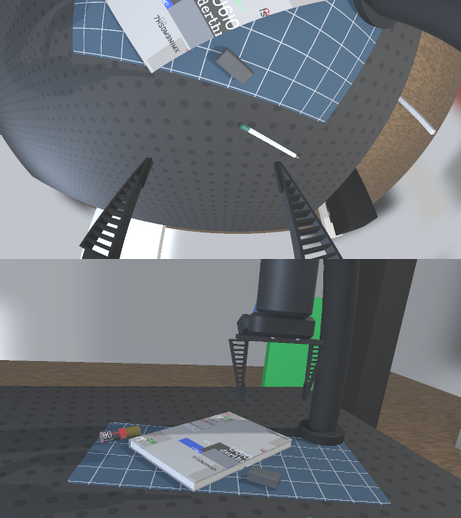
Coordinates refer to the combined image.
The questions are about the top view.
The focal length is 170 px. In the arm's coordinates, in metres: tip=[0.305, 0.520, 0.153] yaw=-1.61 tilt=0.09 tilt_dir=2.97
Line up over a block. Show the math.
Block: pixel (234, 66)
Going straight down, the gripper lands at: (221, 81)
Offset right in the image ≈ 0.016 m
Offset up in the image ≈ 0.027 m
Image right, in the arm's axes = (cos(yaw), sin(yaw)) = (cos(-1.61), sin(-1.61)) = (-0.039, -0.999)
Image up, in the arm's axes = (-sin(yaw), cos(yaw)) = (0.999, -0.039)
Move = offset right · image right + offset up · image up = 0.016 · (-0.039, -0.999) + 0.027 · (0.999, -0.039) = (0.026, -0.017) m
Target = tip + move = (0.305, 0.520) + (0.026, -0.017) = (0.331, 0.503) m
Distance to move = √(0.026² + (-0.017)²) = 0.031 m
Lined up before moving (within 0.02 m)? 0.031 ≥ 0.02, so no
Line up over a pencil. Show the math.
Pencil: pixel (267, 139)
Going straight down, the gripper lands at: (221, 81)
Offset right in the image ≈ 0.076 m
Offset up in the image ≈ -0.097 m
Image right, in the arm's axes = (cos(yaw), sin(yaw)) = (cos(-1.61), sin(-1.61)) = (-0.039, -0.999)
Image up, in the arm's axes = (-sin(yaw), cos(yaw)) = (0.999, -0.039)
Move = offset right · image right + offset up · image up = 0.076 · (-0.039, -0.999) + (-0.097) · (0.999, -0.039) = (-0.100, -0.072) m
Target = tip + move = (0.305, 0.520) + (-0.100, -0.072) = (0.205, 0.448) m
Distance to move = √((-0.100)² + (-0.072)²) = 0.123 m
Lined up before moving (within 0.02 m)? 0.123 ≥ 0.02, so no
